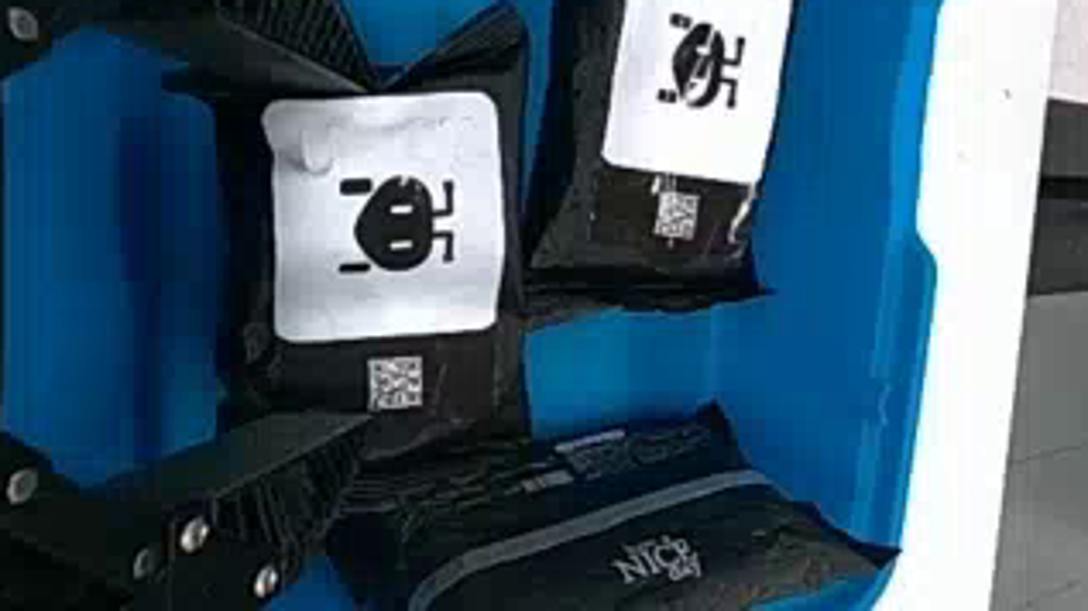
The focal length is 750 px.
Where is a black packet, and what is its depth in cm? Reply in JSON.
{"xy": [568, 554], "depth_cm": 18.2}
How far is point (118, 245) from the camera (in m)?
0.191
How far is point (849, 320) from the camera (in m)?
0.240
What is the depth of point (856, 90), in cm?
23.7
